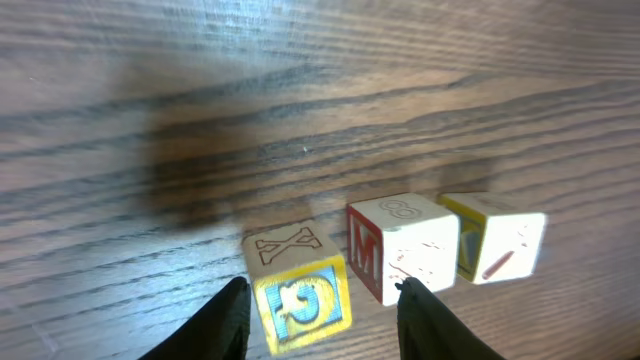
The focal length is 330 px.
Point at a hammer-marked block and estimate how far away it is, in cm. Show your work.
Pixel: (292, 254)
Endpoints: (286, 226), (315, 340)
Apparent size = √((315 - 286)² + (340 - 226)²) = 118 px
Physical size ≈ 4.1 cm
Distance = focal length × physical size / apparent size = 330 × 4.1 / 118 = 11.5 cm
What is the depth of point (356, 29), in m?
0.116
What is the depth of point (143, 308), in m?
0.118
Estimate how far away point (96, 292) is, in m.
0.111
